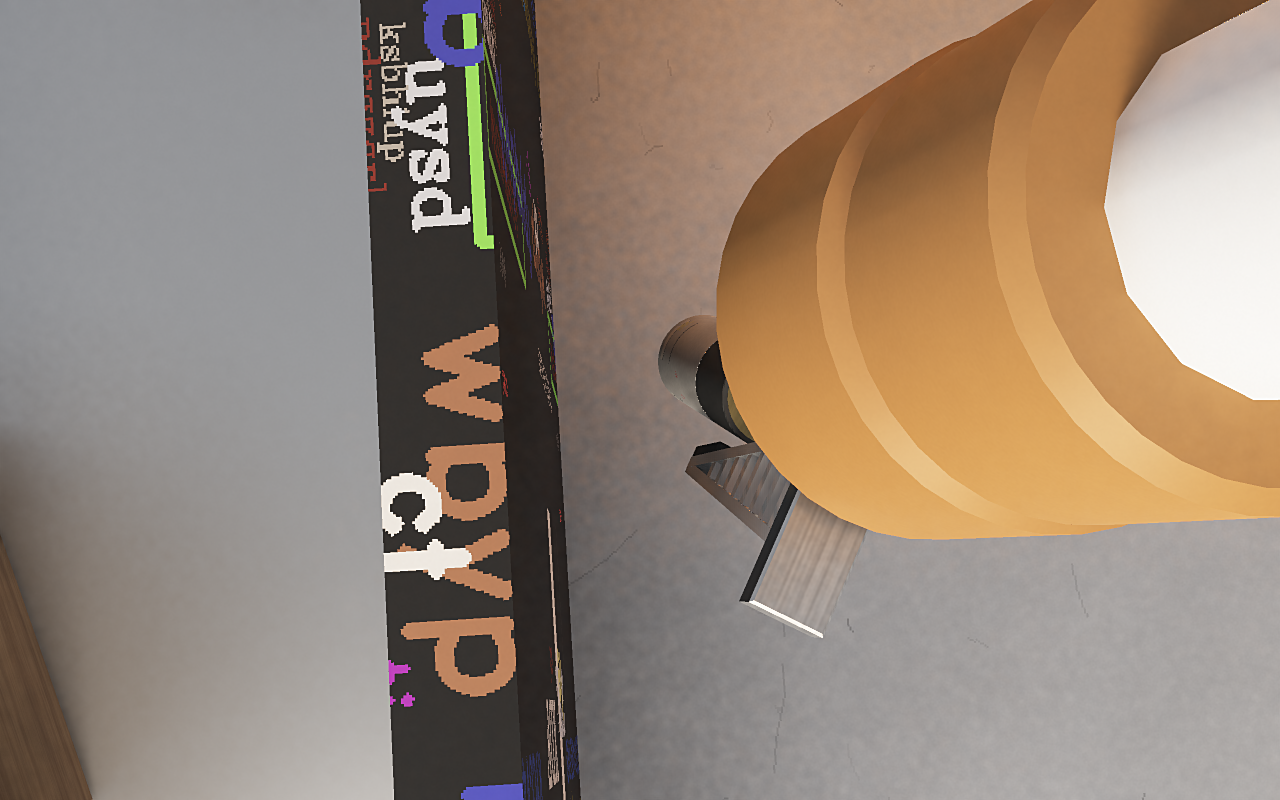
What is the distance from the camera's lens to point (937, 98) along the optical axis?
0.756ft

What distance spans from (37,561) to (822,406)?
4.226ft

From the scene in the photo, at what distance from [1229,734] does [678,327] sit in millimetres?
239

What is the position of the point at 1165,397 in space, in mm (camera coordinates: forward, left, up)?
(207, -57, 0)

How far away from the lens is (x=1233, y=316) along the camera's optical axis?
0.193 metres

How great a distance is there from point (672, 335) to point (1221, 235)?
241mm

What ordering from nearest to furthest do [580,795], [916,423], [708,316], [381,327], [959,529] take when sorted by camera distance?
[916,423] < [959,529] < [381,327] < [708,316] < [580,795]

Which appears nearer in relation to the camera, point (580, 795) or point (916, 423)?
point (916, 423)

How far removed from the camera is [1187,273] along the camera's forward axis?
0.639 ft

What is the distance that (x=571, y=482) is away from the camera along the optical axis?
1.866 feet

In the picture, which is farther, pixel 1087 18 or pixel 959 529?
pixel 959 529

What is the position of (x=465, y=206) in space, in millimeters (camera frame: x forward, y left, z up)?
(310, 28, 32)

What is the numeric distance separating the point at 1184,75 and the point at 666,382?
0.234 meters

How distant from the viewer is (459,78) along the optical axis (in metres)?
0.314

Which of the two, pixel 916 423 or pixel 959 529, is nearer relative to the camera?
pixel 916 423

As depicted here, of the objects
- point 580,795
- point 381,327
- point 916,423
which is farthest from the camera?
point 580,795

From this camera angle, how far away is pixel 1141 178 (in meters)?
0.200

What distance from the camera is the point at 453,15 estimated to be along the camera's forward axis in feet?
1.035

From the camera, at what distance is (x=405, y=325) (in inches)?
12.09

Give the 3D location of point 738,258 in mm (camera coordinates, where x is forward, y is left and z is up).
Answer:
(288, -15, 21)

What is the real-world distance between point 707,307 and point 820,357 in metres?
0.321

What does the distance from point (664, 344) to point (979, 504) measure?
0.178 metres

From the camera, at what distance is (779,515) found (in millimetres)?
304
